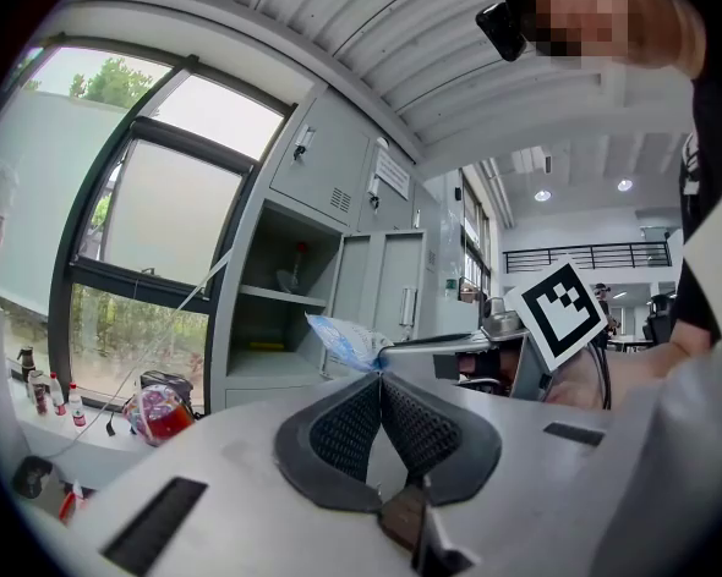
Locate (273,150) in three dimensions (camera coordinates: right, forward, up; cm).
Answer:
(-23.4, 39.2, 35.6)

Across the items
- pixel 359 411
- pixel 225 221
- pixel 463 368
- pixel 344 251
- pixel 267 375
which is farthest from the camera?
pixel 225 221

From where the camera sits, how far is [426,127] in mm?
1375

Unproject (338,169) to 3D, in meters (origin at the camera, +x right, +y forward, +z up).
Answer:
(-0.077, 0.527, 0.381)

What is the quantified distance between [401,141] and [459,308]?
1.579m

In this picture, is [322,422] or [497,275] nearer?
[322,422]

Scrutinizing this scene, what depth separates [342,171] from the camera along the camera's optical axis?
537 millimetres

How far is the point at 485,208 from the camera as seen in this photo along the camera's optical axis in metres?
4.604

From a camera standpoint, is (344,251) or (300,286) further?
(300,286)

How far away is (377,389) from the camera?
3.87 inches

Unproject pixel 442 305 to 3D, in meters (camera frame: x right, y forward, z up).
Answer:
(0.435, 0.933, -0.091)

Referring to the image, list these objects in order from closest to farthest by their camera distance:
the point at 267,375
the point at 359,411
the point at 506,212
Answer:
1. the point at 359,411
2. the point at 267,375
3. the point at 506,212

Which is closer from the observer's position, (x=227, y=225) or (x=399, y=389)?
(x=399, y=389)

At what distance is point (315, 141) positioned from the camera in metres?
0.468

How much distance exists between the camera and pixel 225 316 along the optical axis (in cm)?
34.5

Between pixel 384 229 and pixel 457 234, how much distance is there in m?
0.818

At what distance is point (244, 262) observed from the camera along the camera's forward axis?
37.7cm

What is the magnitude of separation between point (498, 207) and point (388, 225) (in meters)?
6.161

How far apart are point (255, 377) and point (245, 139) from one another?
1.355 metres

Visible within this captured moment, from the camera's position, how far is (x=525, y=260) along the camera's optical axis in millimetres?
4754

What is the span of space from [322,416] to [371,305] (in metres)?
0.396

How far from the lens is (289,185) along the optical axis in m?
0.430

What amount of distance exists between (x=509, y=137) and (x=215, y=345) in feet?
6.964
